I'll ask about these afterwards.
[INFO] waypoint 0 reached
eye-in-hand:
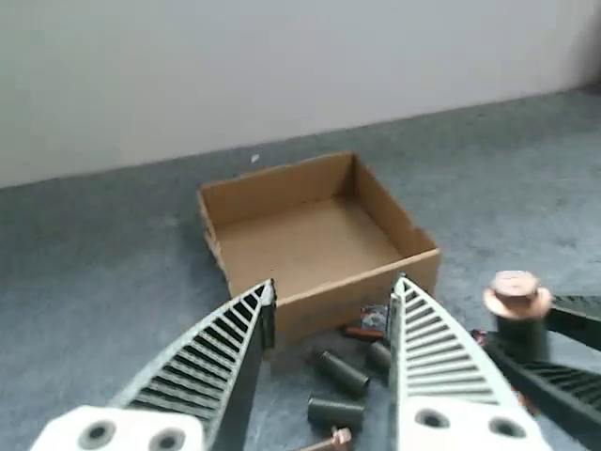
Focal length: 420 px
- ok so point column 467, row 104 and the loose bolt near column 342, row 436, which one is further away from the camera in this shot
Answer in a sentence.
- Point column 467, row 104 is deeper.
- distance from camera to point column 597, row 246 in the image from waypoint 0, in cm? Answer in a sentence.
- I'd estimate 36.6 cm.
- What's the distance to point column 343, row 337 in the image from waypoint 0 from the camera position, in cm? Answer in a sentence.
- The camera is 31.7 cm from point column 343, row 337 in the image from waypoint 0.
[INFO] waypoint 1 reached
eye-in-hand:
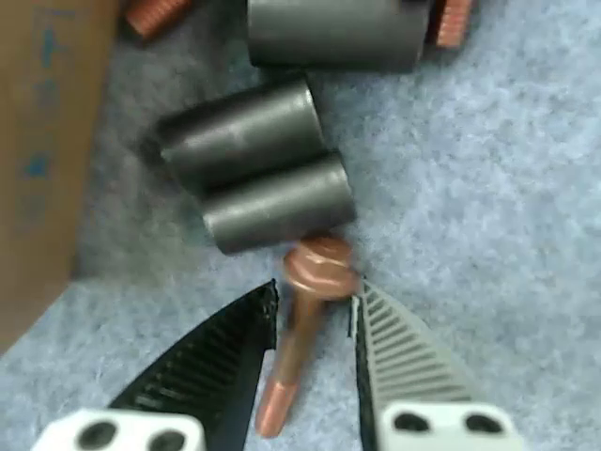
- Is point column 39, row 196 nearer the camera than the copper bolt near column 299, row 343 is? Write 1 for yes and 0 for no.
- 1
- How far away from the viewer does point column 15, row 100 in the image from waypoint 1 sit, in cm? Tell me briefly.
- 6.7 cm, roughly.
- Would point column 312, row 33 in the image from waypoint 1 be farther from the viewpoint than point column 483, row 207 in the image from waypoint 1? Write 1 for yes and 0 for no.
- 0
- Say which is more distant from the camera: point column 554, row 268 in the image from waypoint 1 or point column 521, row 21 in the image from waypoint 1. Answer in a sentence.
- The farther one is point column 554, row 268 in the image from waypoint 1.
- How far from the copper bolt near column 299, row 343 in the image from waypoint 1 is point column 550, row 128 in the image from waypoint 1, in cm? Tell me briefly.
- Somewhere around 8.6 cm.
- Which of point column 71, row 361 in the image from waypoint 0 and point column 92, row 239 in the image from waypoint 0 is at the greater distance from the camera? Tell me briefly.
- Farther: point column 92, row 239 in the image from waypoint 0
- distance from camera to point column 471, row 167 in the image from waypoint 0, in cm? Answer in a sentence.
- That's 46.0 cm.
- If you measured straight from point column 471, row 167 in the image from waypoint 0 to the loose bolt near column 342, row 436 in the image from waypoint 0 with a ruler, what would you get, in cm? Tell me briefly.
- Around 32.3 cm, point to point.
